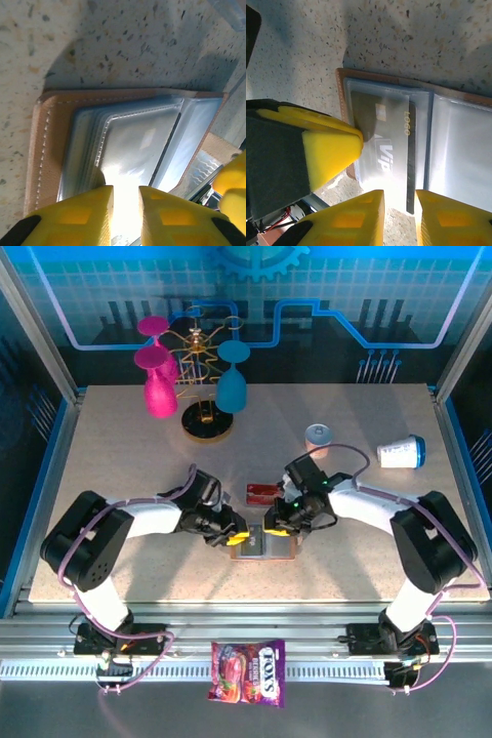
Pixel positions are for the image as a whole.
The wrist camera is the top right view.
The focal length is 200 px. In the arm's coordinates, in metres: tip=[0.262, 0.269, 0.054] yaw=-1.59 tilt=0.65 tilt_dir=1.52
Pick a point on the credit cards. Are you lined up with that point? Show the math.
Credit cards: at (385, 138)
Spot straight below the gripper: (435, 163)
Error right in the picture ≈ -0.036 m
Error up in the picture ≈ 0.006 m
Picture right, in the arm's axes = (cos(yaw), sin(yaw)) = (cos(-1.59), sin(-1.59)) = (-0.019, -1.000)
Picture up, in the arm's axes = (-sin(yaw), cos(yaw)) = (1.000, -0.019)
Move = error right × picture right + error up × picture up = -0.036 × (-0.019, -1.000) + 0.006 × (1.000, -0.019) = (0.007, 0.036) m
Target = tip + move = (0.262, 0.269) + (0.007, 0.036) = (0.269, 0.305) m
Length of the move = √(0.007² + 0.036²) = 0.037 m
Lined up (within 0.02 m)? 0.037 ≥ 0.02, so no
